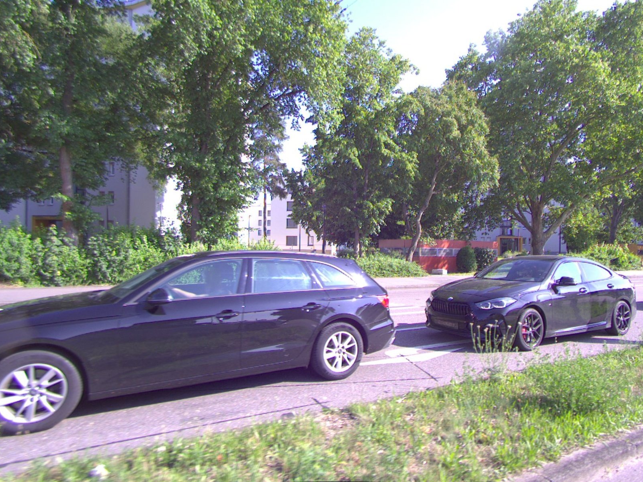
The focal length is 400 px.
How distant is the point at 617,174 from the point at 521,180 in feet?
29.1

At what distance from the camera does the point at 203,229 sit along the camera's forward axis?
697 inches

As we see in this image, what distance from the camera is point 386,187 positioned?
69.1ft

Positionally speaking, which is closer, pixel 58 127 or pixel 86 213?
pixel 58 127

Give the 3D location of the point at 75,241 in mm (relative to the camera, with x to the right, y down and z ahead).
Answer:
(-9592, 23, 15936)

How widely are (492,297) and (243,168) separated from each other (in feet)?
47.4

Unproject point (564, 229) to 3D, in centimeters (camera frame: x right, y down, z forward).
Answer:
(2542, -121, 4025)

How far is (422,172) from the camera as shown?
23.6 metres

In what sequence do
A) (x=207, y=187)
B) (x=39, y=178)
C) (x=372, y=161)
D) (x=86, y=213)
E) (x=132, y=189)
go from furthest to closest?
(x=132, y=189) > (x=372, y=161) > (x=39, y=178) > (x=207, y=187) > (x=86, y=213)

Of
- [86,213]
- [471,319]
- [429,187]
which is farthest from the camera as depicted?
[429,187]

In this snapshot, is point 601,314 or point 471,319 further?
point 601,314

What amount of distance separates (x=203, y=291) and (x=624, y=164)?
34.6 m

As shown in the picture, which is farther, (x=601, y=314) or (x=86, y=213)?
(x=86, y=213)

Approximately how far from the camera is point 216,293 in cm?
393

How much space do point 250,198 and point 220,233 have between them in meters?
2.16

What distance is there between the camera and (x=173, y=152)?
629 inches

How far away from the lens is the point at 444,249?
107 feet

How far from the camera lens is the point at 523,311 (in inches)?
233

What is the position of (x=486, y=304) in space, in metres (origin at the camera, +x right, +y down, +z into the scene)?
(2.52, 0.93, 5.91)

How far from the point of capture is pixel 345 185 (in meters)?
21.1

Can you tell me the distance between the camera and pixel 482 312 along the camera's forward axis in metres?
5.75

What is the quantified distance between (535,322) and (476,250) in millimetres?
22716

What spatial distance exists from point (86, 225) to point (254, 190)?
716 centimetres
